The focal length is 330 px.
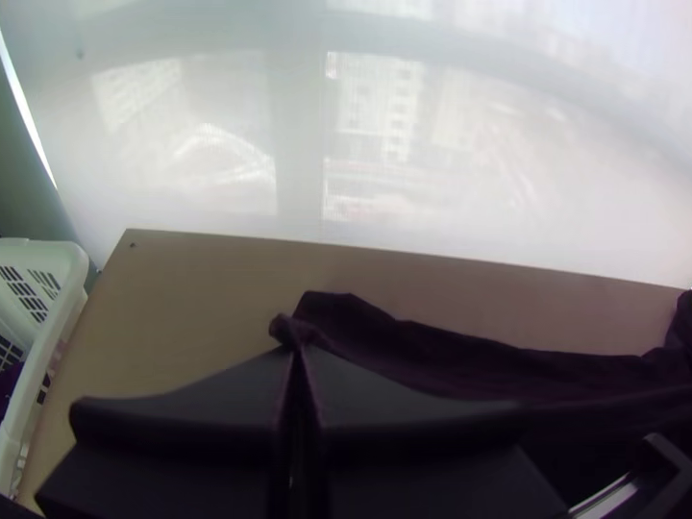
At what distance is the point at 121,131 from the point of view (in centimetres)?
45.4

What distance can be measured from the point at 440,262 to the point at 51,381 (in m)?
0.41

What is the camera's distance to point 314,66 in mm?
400

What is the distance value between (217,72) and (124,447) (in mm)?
491

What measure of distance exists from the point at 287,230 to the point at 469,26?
18.83 inches

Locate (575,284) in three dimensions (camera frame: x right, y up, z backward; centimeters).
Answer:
(28.7, -2.8, -33.8)

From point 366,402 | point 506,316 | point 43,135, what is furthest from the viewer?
point 43,135

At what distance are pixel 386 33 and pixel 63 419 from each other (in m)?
0.56

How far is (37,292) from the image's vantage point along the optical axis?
13.80 inches

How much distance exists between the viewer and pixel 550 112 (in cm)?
42.9

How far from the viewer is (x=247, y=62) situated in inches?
15.31

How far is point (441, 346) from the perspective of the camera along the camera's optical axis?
261 millimetres

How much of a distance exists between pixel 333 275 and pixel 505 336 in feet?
0.59

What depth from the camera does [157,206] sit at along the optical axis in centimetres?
58.8

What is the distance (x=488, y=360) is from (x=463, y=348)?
27mm

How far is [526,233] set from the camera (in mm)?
603

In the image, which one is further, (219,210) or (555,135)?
(219,210)

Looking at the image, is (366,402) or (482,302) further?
(482,302)

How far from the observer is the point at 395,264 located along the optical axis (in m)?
0.33

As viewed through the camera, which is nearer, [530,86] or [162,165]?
[530,86]

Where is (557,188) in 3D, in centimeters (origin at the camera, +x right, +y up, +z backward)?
(40.6, 13.2, -52.5)

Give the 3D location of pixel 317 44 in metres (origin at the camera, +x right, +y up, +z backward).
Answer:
(-0.027, 0.285, -0.373)

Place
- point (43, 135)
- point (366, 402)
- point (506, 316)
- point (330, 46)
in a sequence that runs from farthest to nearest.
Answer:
point (43, 135), point (330, 46), point (506, 316), point (366, 402)
